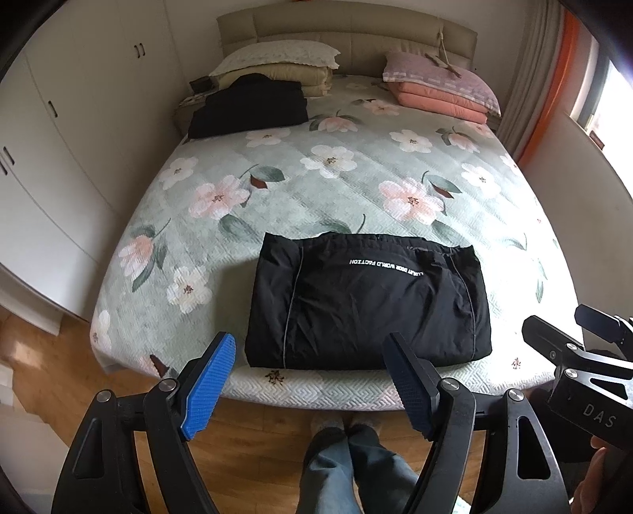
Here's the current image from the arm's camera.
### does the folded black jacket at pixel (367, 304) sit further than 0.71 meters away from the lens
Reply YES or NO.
NO

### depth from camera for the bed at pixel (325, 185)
0.760 meters

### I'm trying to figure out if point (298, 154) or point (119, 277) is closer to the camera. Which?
point (119, 277)

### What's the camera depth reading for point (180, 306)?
0.563 meters

